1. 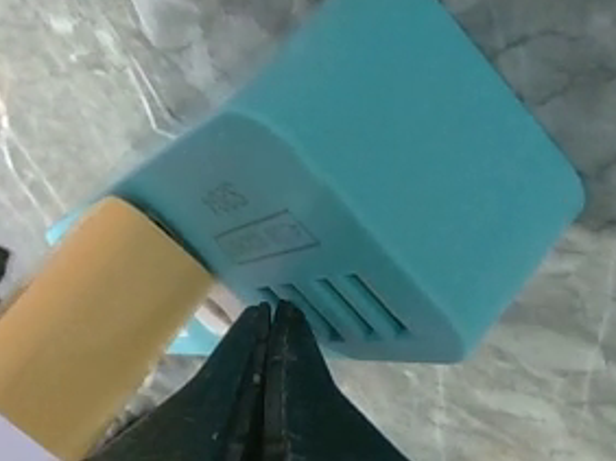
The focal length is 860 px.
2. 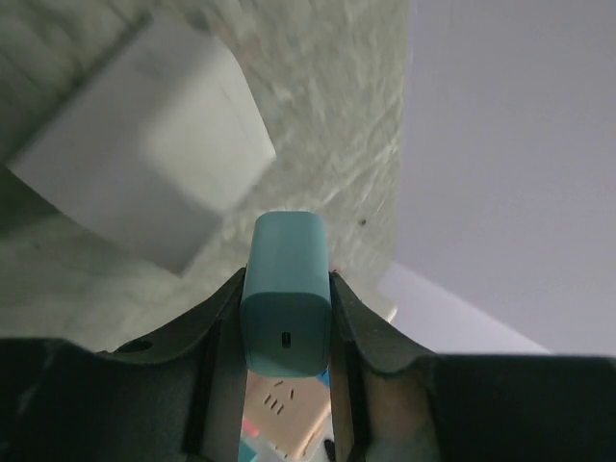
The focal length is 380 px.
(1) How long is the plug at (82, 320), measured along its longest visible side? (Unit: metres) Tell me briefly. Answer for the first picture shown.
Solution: At full length, the plug at (82, 320) measures close to 0.041m.
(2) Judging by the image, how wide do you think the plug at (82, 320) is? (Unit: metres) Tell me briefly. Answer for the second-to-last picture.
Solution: In reality, the plug at (82, 320) is 0.027m wide.
